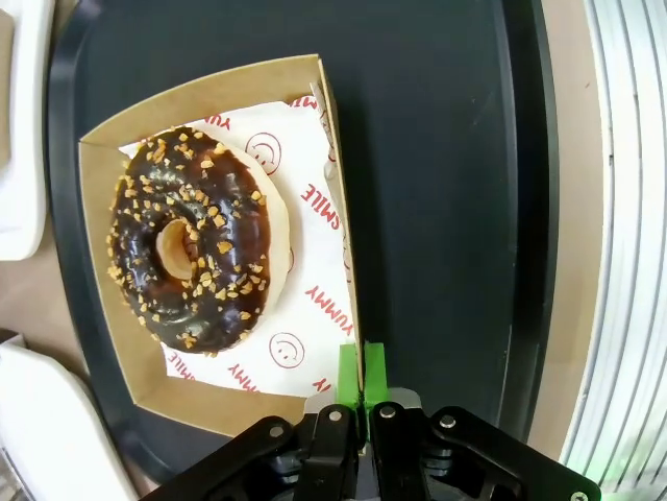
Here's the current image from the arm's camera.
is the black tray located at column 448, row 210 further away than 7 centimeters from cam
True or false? true
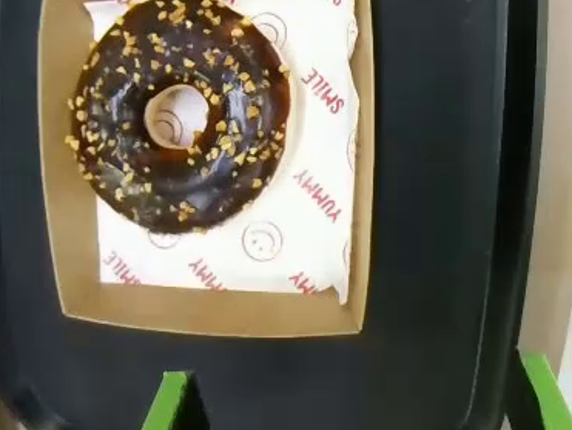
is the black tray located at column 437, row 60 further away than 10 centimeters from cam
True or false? true
